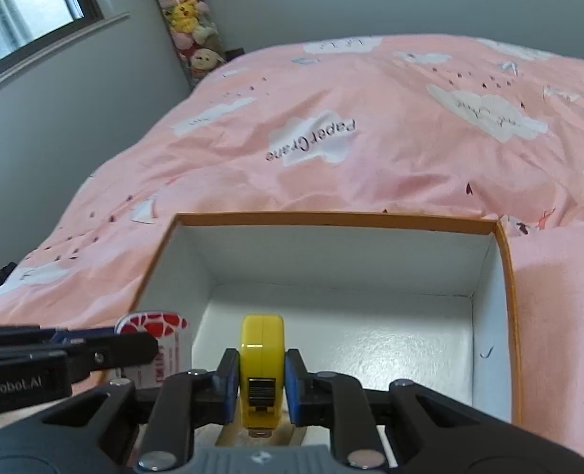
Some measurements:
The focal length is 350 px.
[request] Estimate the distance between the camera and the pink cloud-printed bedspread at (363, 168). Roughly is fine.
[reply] Around 0.51m.
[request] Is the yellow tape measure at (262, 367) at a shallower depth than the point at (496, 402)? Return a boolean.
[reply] True
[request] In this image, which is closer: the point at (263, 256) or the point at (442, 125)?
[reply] The point at (263, 256) is in front.
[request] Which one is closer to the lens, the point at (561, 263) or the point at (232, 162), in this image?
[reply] That would be the point at (561, 263).
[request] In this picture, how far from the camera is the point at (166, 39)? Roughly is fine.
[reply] Estimated at 1.85m.
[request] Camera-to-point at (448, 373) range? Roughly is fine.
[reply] Around 0.30m.
